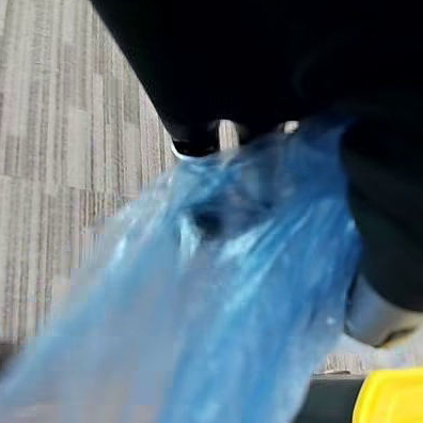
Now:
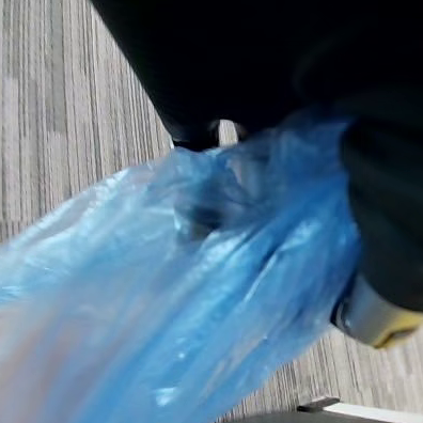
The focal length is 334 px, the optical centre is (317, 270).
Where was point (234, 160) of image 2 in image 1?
moved
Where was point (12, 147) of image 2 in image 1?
[95, 131]
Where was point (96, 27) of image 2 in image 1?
hidden
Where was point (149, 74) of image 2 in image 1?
on the gripper
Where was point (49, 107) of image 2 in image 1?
[125, 102]
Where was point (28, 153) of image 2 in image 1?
[107, 137]
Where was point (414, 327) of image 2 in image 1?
on the gripper
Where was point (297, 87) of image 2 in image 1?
on the gripper
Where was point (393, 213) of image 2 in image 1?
on the gripper
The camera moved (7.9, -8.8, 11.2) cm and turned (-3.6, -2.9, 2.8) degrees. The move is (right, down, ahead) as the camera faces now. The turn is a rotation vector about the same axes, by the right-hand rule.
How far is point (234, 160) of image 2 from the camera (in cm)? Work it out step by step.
In image 1: it moved, so can't triangulate
Estimated depth ≈ 9.9 cm
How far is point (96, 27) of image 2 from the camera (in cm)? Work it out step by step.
In image 1: hidden, so can't triangulate
Estimated depth ≈ 62.4 cm
